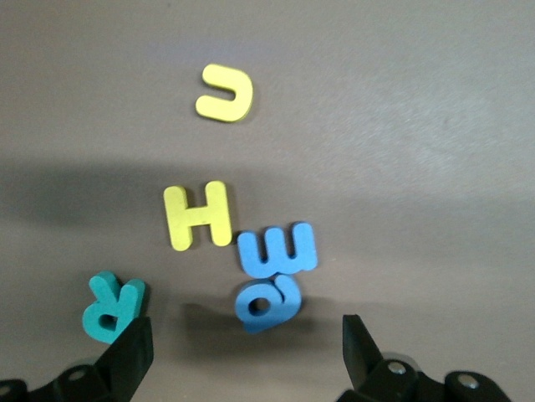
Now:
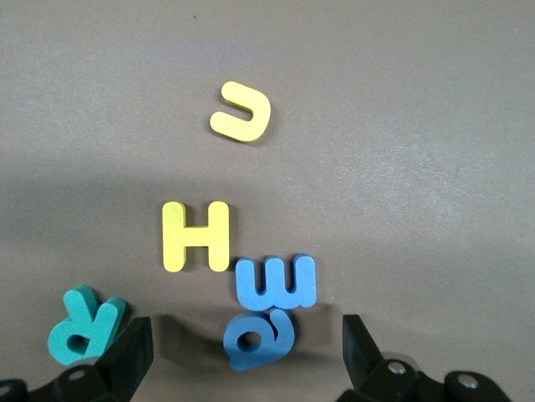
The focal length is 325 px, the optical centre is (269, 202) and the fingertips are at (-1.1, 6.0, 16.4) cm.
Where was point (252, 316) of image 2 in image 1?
[259, 284]
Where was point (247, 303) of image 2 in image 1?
[253, 272]
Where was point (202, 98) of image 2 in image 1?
[186, 84]
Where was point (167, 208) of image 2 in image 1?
[168, 193]
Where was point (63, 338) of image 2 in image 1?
[95, 318]
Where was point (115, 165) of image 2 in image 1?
[116, 159]
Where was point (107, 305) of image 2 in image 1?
[127, 286]
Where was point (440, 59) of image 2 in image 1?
[418, 10]
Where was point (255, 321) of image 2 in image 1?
[262, 287]
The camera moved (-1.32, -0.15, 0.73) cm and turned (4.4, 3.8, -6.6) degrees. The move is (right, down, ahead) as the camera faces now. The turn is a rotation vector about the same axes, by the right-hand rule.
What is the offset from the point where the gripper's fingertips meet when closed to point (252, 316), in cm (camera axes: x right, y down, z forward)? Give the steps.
In image 1: (259, 284)
Lens distortion: small
Corrected for the turn = (259, 284) rotated by (-4.4, -3.8, 6.6) degrees = (226, 309)
Disparity in x = 226 - 252 = -26 px
Pixels from centre = 226 - 269 = -43 px
Depth = (focal length * move right - pixels from centre * move ahead) / disparity = (325 * (-1.32) - (-43) * 0.73) / (-26) = (-429 - (-31.39)) / (-26) = -397.61 / (-26) = 15.3 cm
Right of the camera = (x - centre x) * depth / focal length = (252 - 269) * 15.3 / 325 = -0.8 cm
Down from the camera = (y - centre y) * depth / focal length = (316 - 202) * 15.3 / 325 = 5.4 cm
From the fingertips = (right, down, depth) - fingertips = (-0.8, 5.4, 15.3) - (-1.1, 6.0, 16.4) = (0.3, -0.6, -1.1) cm
Between the fingers? yes
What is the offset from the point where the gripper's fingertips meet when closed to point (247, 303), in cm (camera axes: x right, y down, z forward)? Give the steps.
In image 1: (253, 272)
Lens distortion: small
Corrected for the turn = (253, 272) rotated by (-4.4, -3.8, 6.6) degrees = (221, 295)
Disparity in x = 221 - 247 = -26 px
Pixels from centre = 221 - 269 = -48 px
Depth = (focal length * move right - pixels from centre * move ahead) / disparity = (325 * (-1.32) - (-48) * 0.73) / (-26) = (-429 - (-35.04)) / (-26) = -393.96 / (-26) = 15.2 cm
Right of the camera = (x - centre x) * depth / focal length = (247 - 269) * 15.2 / 325 = -1.0 cm
Down from the camera = (y - centre y) * depth / focal length = (303 - 202) * 15.2 / 325 = 4.7 cm
From the fingertips = (right, down, depth) - fingertips = (-1.0, 4.7, 15.2) - (-1.1, 6.0, 16.4) = (0.1, -1.3, -1.2) cm
Between the fingers? maybe
